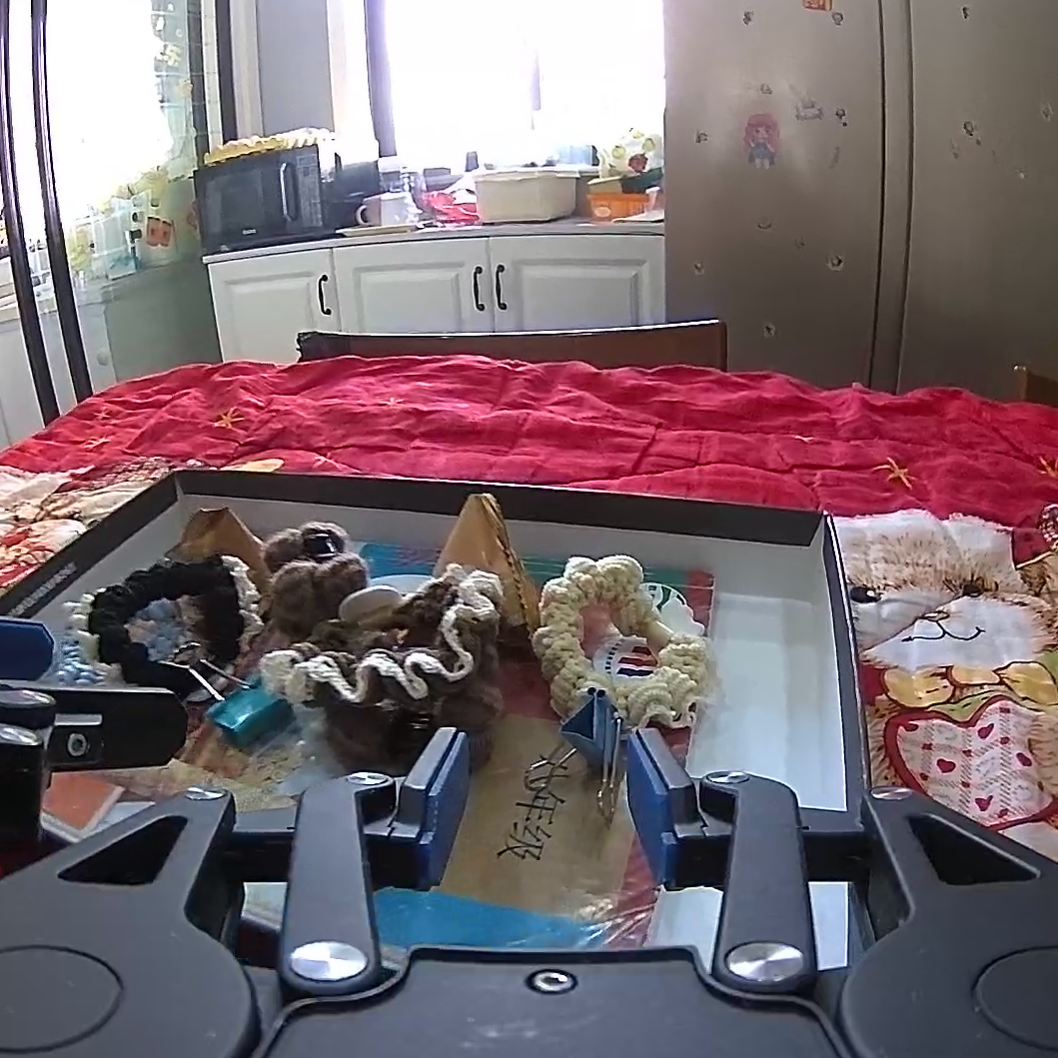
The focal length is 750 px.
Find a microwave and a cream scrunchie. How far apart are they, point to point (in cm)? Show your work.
Microwave: at (263, 199), depth ~ 179.2 cm
Cream scrunchie: at (667, 694), depth ~ 22.3 cm
Difference across the image ~ 135.3 cm
Depth difference = 179.2 - 22.3 = 156.9 cm
Straight-line distance = sqrt(difference across the image**2 + depth difference**2) = sqrt(135.3**2 + 156.9**2) = 207.2 cm
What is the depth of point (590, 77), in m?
1.805
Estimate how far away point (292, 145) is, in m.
1.693
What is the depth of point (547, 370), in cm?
56.1
